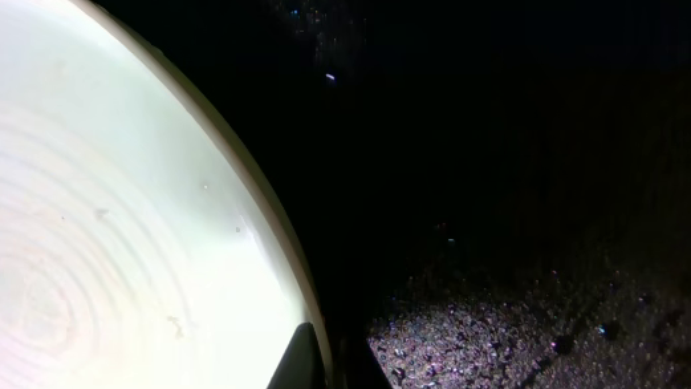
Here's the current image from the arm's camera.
- Range to the point at x=167, y=199?
- 9.3 centimeters.
- Estimate how far the point at x=333, y=35 lies from the point at x=568, y=152 in the physical scene.
- 4.7 centimeters.
- distance camera the point at x=57, y=291
- 10.7 centimeters.
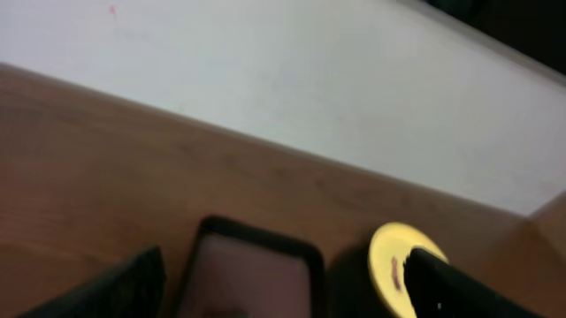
- Range to the point at x=137, y=61?
- 52.9 centimeters.
- Estimate how far the point at x=542, y=185 lies from the point at x=315, y=279 in the physical scene.
- 85.6 centimeters.
- distance camera the point at x=430, y=238
- 63.5 centimeters.
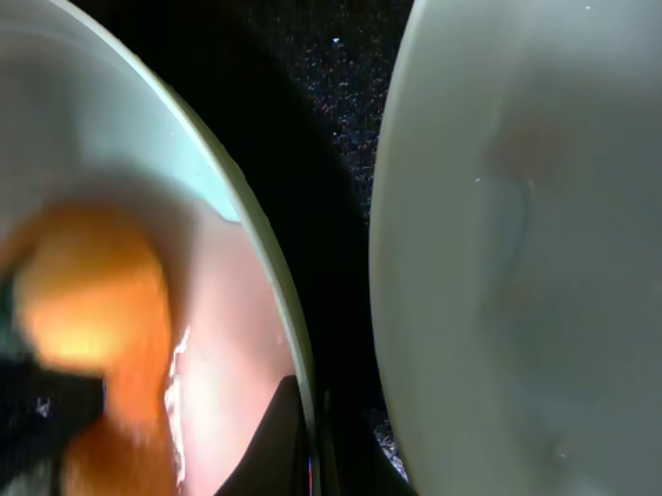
- Range to the point at x=51, y=217?
- 10.6 centimeters.
- Estimate how far the point at x=3, y=462 lies from the point at x=610, y=98 in the physical scene.
- 13.1 centimeters.
- distance camera the point at x=3, y=462
- 8.5 centimeters.
